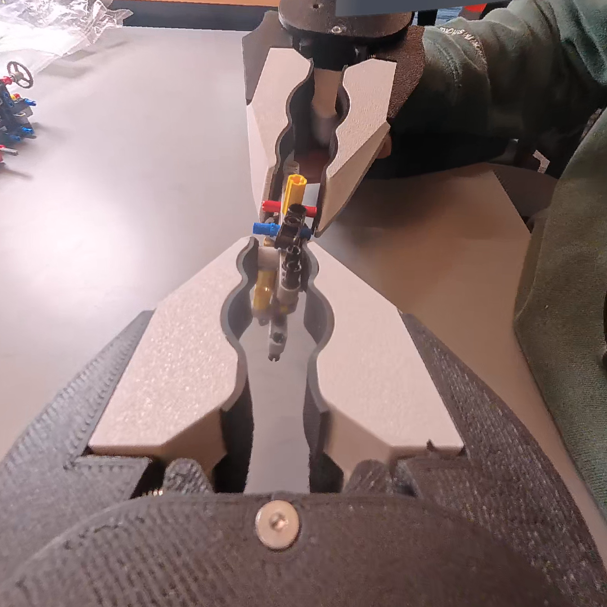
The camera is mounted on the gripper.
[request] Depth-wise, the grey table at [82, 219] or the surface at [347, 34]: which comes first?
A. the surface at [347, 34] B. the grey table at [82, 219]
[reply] A
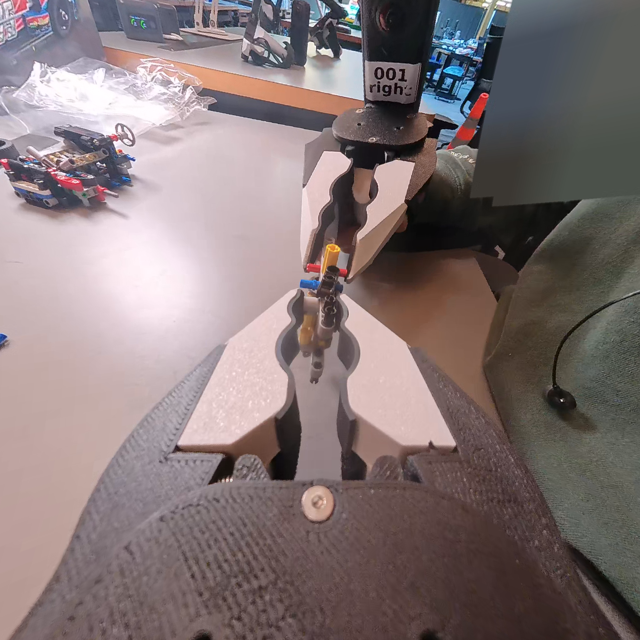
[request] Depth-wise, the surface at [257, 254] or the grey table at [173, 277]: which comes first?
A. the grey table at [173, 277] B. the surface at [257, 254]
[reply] A
